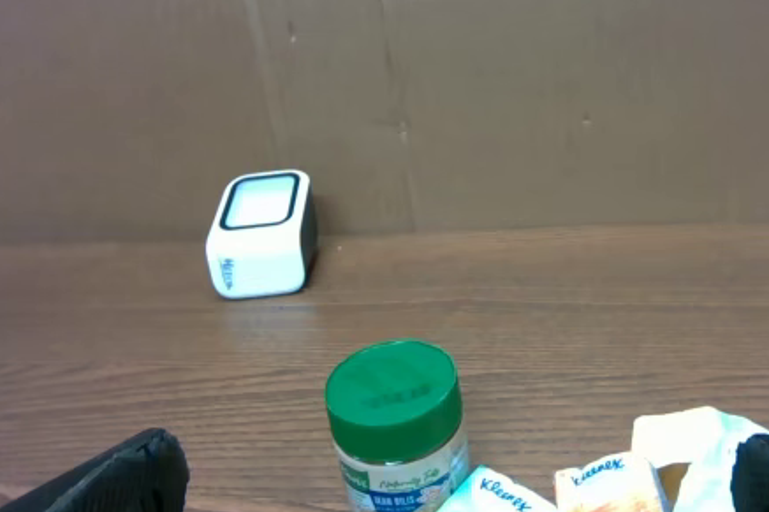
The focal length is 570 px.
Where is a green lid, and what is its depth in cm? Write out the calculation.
Location: (391, 393)
Opposite edges: (328, 411), (457, 392)
Size in the image = sqrt((457 - 328)^2 + (411 - 392)^2) = 130 px
Actual size: about 6.0 cm
Depth = focal length * actual size / size in the image = 570 * 6.0 / 130 = 26.3 cm
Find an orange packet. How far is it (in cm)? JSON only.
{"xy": [606, 491], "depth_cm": 27.0}
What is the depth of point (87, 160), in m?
0.693
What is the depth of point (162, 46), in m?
0.611
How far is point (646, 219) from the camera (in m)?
0.603
